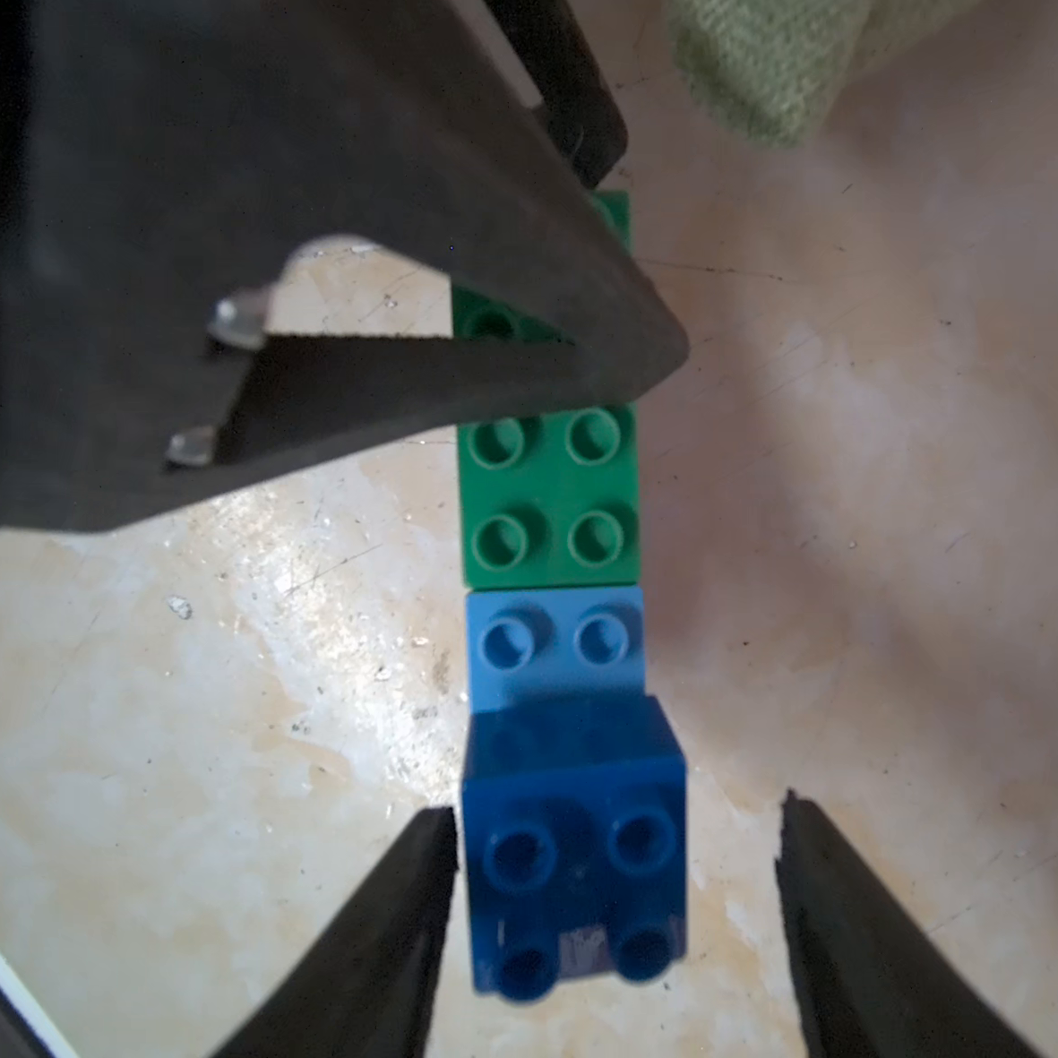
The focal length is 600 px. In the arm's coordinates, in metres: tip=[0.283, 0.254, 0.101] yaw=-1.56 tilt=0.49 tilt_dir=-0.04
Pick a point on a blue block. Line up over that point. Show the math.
Blue block: at (577, 769)
Where the gripper would land: (612, 856)
Error right in the picture ≈ -0.006 m
Error up in the picture ≈ 0.015 m
Picture right, in the arm's axes = (cos(yaw), sin(yaw)) = (cos(-1.56), sin(-1.56)) = (0.011, -1.000)
Picture up, in the arm's axes = (-sin(yaw), cos(yaw)) = (1.000, 0.011)
Move = error right × picture right + error up × picture up = -0.006 × (0.011, -1.000) + 0.015 × (1.000, 0.011) = (0.015, 0.006) m
Target = tip + move = (0.283, 0.254) + (0.015, 0.006) = (0.298, 0.260) m
Length of the move = √(0.015² + 0.006²) = 0.016 m
Lined up before the move (within 0.02 m)? 0.016 < 0.02, so yes
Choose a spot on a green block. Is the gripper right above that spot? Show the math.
Green block: at (546, 469)
Where the gripper would land: (612, 856)
Error right in the picture ≈ -0.011 m
Error up in the picture ≈ 0.058 m
Picture right, in the arm's axes = (cos(yaw), sin(yaw)) = (cos(-1.56), sin(-1.56)) = (0.011, -1.000)
Picture up, in the arm's axes = (-sin(yaw), cos(yaw)) = (1.000, 0.011)
Move = error right × picture right + error up × picture up = -0.011 × (0.011, -1.000) + 0.058 × (1.000, 0.011) = (0.058, 0.012) m
Target = tip + move = (0.283, 0.254) + (0.058, 0.012) = (0.341, 0.266) m
Length of the move = √(0.058² + 0.012²) = 0.059 m
Lined up (within 0.02 m)? 0.059 ≥ 0.02, so no
